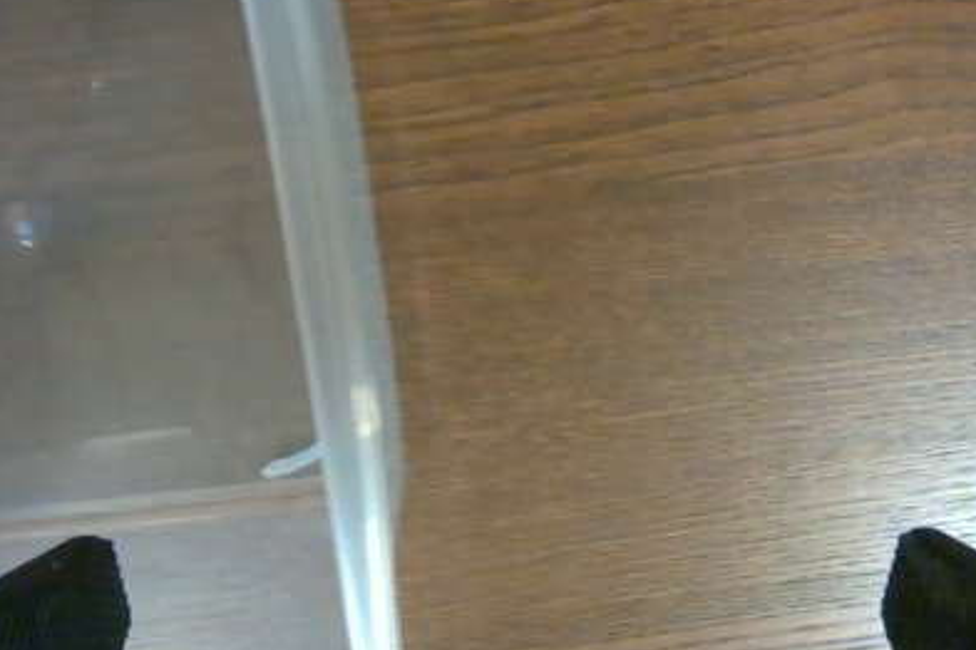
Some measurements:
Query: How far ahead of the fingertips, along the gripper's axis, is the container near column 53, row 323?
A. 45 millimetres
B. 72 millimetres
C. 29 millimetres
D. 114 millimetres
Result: D. 114 millimetres
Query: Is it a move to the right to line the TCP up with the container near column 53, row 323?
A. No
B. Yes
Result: A. No
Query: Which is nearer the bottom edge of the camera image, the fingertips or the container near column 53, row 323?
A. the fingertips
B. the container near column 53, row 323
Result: A. the fingertips
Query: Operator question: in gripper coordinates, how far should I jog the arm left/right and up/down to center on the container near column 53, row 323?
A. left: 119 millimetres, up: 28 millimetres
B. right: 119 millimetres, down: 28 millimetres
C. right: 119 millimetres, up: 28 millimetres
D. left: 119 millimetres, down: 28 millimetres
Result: D. left: 119 millimetres, down: 28 millimetres
